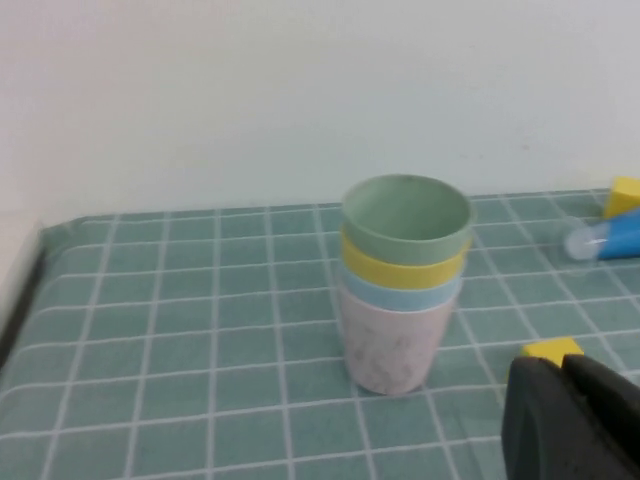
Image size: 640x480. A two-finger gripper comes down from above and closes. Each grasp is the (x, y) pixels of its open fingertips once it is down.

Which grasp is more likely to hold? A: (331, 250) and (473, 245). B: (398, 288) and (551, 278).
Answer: A

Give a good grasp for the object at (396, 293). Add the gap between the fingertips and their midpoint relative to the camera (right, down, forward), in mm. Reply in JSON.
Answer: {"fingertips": [[332, 239], [476, 252]], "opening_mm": 90, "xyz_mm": [52, 0, 383]}

